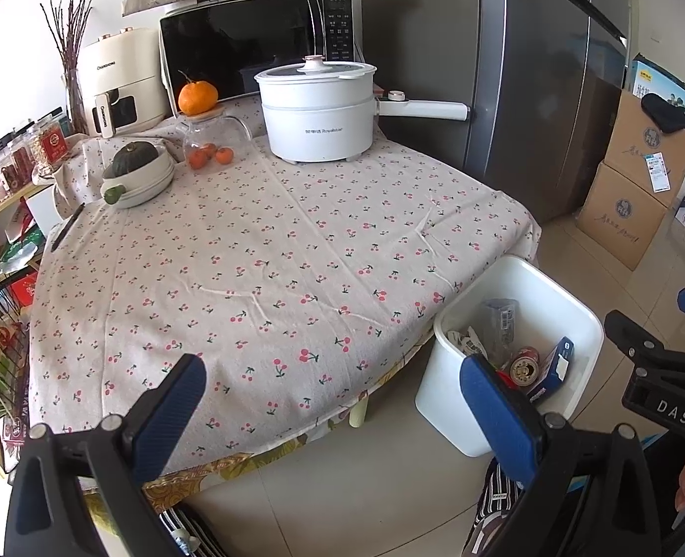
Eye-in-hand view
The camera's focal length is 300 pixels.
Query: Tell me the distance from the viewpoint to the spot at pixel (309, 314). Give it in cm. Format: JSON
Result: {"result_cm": 30.9}
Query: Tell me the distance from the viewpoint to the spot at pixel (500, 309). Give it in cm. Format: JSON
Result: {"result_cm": 44.0}
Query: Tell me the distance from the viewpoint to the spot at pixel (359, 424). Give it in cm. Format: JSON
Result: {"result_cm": 50.9}
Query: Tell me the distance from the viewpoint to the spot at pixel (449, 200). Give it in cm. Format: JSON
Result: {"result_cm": 45.2}
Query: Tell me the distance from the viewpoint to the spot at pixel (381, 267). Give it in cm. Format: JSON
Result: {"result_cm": 35.6}
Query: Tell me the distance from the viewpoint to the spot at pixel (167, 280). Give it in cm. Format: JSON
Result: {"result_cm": 34.3}
